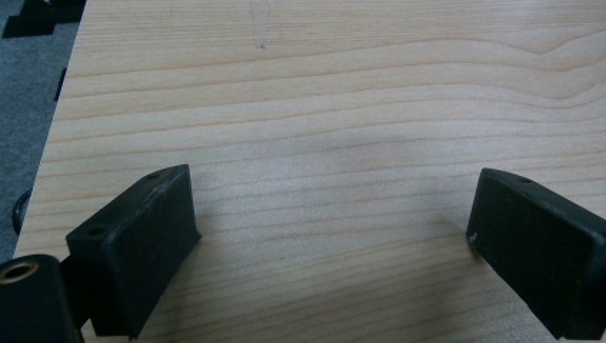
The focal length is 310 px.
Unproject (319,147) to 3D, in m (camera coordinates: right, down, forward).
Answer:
(0.006, -0.008, 0.111)

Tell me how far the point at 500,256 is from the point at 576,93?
0.301 ft

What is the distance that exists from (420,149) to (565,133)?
5.6 cm

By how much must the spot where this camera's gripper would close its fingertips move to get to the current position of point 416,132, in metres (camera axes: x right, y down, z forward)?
(0.032, -0.021, 0.002)

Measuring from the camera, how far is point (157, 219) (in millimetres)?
70

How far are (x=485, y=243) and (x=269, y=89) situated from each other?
0.090m

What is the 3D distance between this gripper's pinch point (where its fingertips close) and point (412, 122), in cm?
4.0

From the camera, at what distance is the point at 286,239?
0.317 feet

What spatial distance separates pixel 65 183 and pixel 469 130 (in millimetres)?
145

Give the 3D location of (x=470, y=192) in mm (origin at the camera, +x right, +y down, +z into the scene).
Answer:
(57, 7, 104)

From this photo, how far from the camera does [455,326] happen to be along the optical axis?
0.086 meters

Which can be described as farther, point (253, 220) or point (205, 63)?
point (205, 63)

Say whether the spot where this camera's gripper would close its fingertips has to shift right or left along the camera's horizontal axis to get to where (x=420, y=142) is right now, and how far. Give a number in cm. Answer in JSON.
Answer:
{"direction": "right", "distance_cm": 3.3}

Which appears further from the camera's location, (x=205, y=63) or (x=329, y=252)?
(x=205, y=63)

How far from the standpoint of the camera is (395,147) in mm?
111

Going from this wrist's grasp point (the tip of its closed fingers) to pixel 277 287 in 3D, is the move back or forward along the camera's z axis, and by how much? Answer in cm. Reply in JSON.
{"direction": "back", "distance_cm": 2.2}

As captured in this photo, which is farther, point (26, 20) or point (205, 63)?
point (26, 20)

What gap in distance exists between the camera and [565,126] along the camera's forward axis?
0.116m

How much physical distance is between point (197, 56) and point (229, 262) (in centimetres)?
8.7

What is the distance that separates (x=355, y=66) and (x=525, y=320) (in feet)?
0.340

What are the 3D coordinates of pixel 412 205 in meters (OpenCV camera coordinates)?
(0.037, 0.011, 0.102)

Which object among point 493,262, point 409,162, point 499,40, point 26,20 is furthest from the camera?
point 26,20

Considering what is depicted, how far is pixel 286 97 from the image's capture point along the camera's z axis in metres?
0.120

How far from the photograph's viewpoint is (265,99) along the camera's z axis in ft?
0.394

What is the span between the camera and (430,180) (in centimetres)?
10.6

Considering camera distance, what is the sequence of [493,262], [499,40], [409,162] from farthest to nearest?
1. [499,40]
2. [409,162]
3. [493,262]

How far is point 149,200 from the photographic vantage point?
6.8cm
